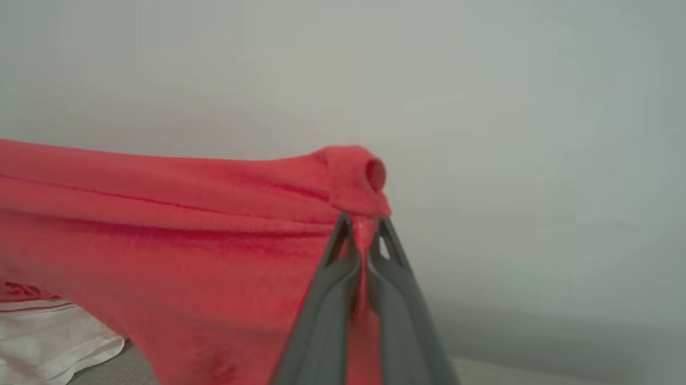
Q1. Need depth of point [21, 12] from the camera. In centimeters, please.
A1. 26.3 centimeters.

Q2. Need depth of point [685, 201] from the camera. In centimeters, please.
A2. 23.9 centimeters.

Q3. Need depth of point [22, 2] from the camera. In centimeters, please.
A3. 26.0 centimeters.

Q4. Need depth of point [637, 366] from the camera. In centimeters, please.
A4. 37.6 centimeters.

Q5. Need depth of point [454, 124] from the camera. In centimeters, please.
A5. 24.4 centimeters.

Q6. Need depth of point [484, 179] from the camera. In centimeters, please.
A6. 26.7 centimeters.

